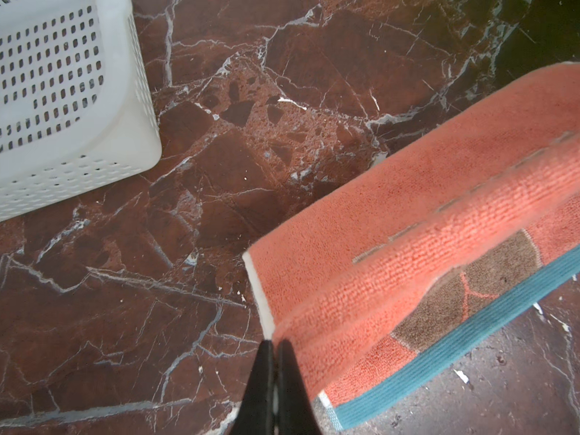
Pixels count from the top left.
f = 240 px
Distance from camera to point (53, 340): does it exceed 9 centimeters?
Yes

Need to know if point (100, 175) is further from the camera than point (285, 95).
No

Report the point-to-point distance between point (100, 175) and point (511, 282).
My estimate is 30.9 centimeters.

